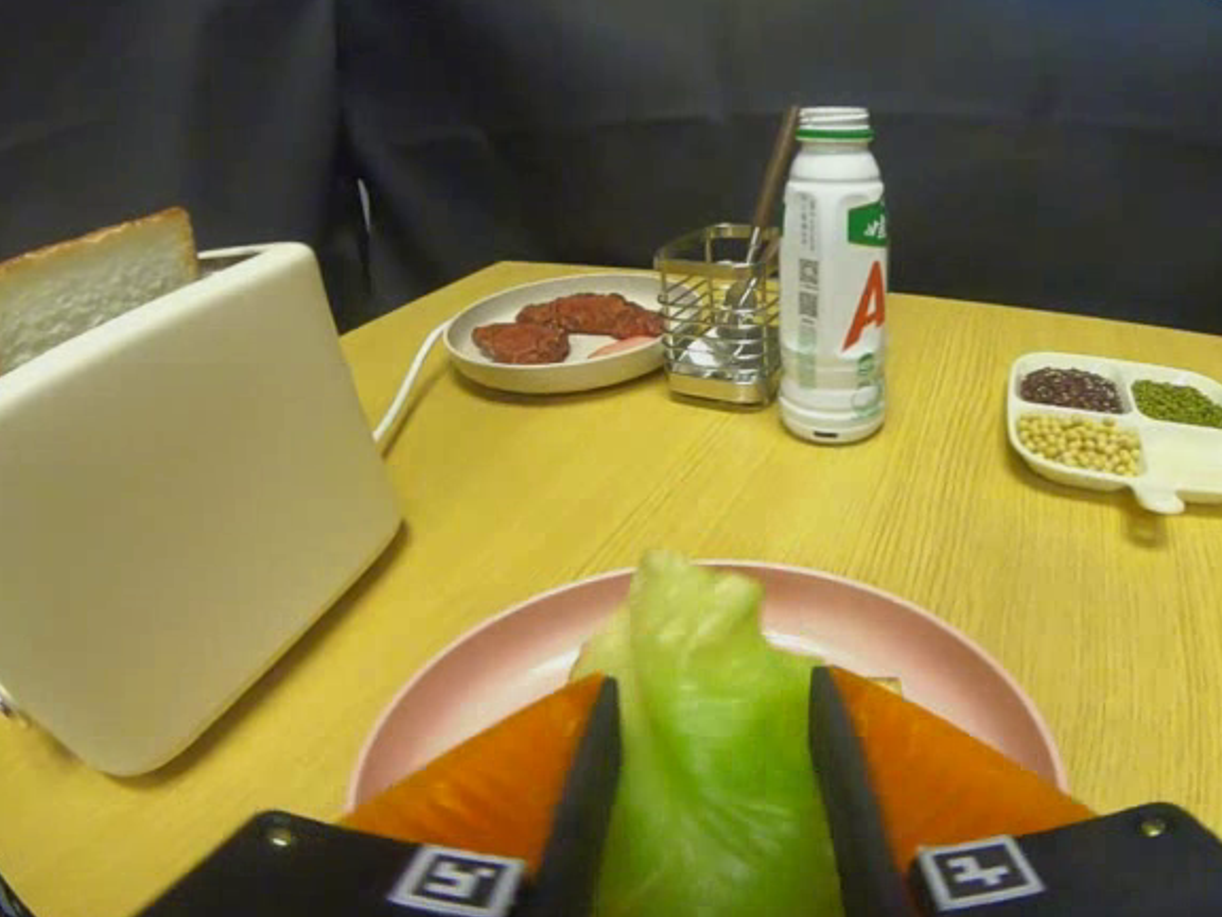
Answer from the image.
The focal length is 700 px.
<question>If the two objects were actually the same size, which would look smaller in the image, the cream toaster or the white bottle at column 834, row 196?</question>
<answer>the white bottle</answer>
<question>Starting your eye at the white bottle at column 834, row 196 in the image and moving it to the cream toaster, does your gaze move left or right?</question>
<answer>left</answer>
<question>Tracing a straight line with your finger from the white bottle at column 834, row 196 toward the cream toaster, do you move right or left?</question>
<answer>left</answer>
